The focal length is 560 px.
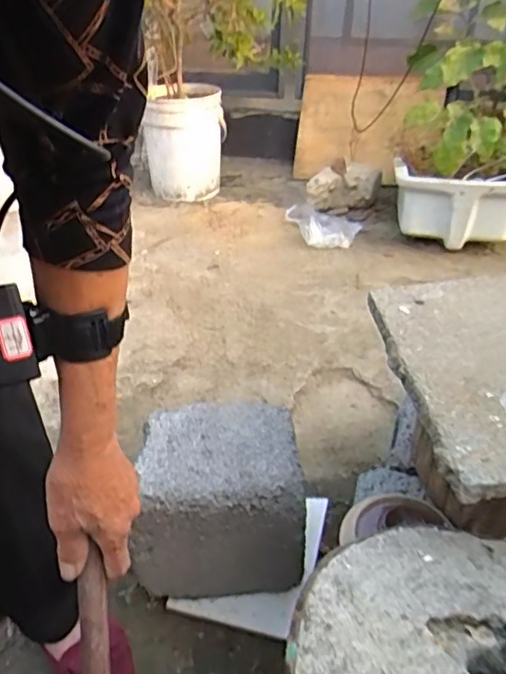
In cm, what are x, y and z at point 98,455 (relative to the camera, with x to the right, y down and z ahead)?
(-11.6, 8.9, 41.4)

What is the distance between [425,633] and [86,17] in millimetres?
441

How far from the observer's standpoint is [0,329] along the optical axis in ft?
1.240

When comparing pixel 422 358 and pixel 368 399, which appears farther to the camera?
pixel 368 399

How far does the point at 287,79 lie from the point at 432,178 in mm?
843

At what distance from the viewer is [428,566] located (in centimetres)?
45.8

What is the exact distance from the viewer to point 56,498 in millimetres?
416

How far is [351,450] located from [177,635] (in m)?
0.448

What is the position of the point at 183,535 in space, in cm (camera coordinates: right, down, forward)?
(-8.6, 24.6, 68.5)

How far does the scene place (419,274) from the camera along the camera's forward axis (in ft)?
5.230

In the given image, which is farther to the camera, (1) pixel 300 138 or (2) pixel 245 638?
(1) pixel 300 138

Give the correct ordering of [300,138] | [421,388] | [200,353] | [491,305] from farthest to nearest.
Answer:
[300,138] > [200,353] > [491,305] > [421,388]

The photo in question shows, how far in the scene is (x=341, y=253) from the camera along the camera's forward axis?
1.648m

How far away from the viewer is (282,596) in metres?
0.758

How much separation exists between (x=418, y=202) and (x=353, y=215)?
0.350 metres

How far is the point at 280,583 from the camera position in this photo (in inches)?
29.92

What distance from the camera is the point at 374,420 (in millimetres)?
1089

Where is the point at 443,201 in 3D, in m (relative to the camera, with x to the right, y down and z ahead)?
(0.498, -0.355, 1.510)

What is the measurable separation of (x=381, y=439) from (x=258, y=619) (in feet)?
1.402

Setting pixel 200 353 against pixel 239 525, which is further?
pixel 200 353

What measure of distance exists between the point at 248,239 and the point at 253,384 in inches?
27.83

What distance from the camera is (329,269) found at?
157.8 cm

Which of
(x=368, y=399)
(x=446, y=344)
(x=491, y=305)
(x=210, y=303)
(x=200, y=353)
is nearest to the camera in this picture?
(x=446, y=344)
